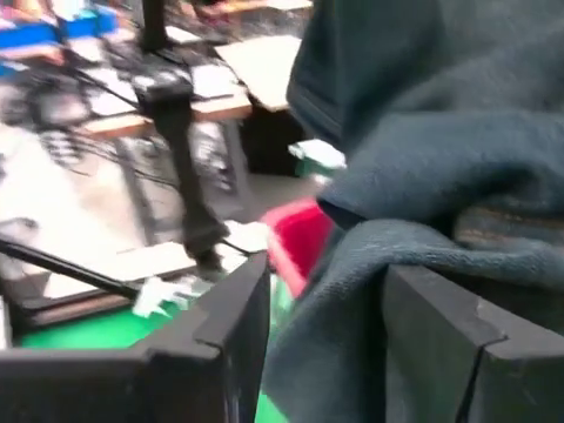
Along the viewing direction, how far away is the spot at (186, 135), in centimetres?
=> 59.3 cm.
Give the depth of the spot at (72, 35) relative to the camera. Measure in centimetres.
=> 259.1 cm.
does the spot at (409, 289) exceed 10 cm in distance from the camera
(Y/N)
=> N.
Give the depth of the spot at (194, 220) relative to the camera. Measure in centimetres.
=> 68.4 cm.
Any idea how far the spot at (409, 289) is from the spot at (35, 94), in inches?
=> 123.8 in.
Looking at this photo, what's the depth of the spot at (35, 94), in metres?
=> 2.593 m.
